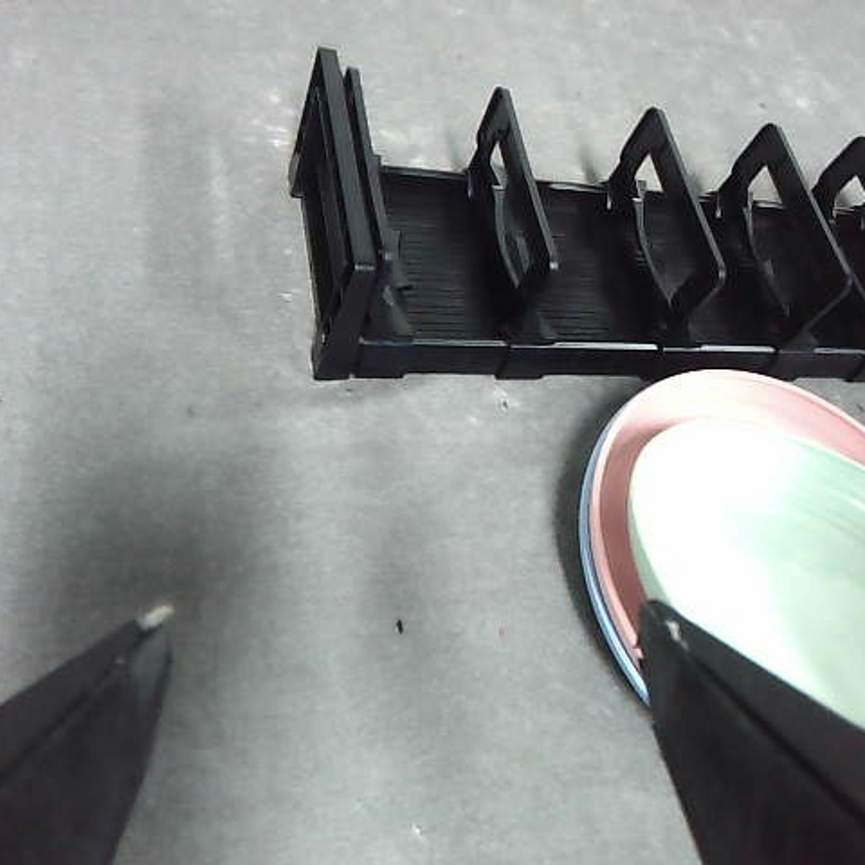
Question: how far do the fingers have to go forward to get to the green plate near [808, 557]
(in mm) Answer in a sentence.
Answer: That'd be 247 mm.

Question: In image terms, is the black plate rack near [626, 273] left of the end effector?
Answer: No

Question: The gripper must shift which way to line up with the green plate near [808, 557], left or right? Answer in a sentence.
Answer: That's right.

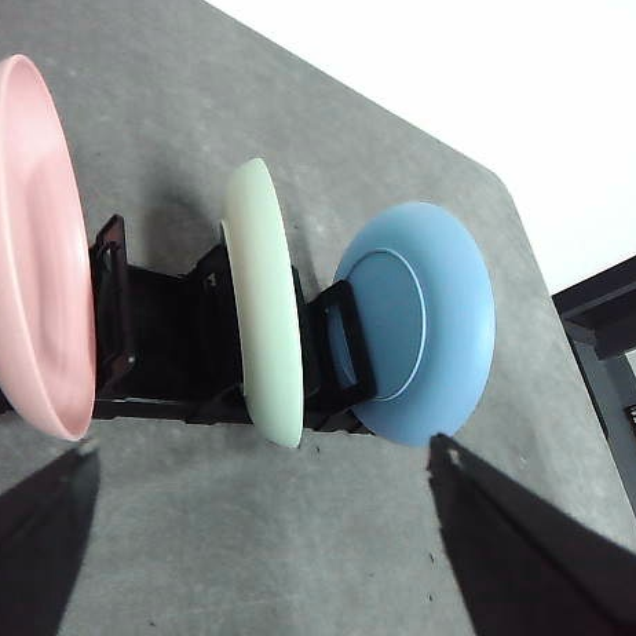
Question: how far do the fingers have to go forward to get to the rack near [159, 346]
(in mm) Answer in a sentence.
Answer: That'd be 319 mm.

Question: In image terms, is the rack near [159, 346] left of the end effector?
Answer: Yes

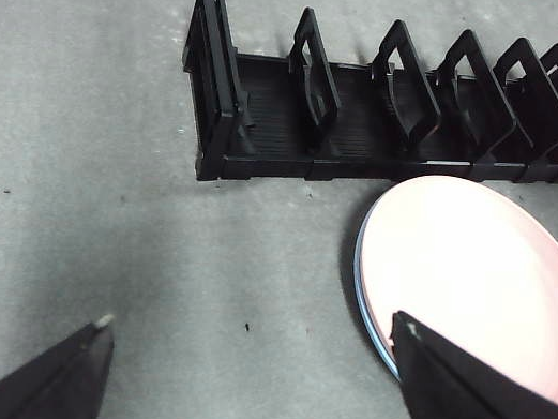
Question: how far do the fingers have to go forward to get to the pink plate near [481, 287]
(in mm) Answer in a sentence.
Answer: That'd be 241 mm.

Question: In image terms, is the pink plate near [481, 287] left of the end effector?
Answer: No

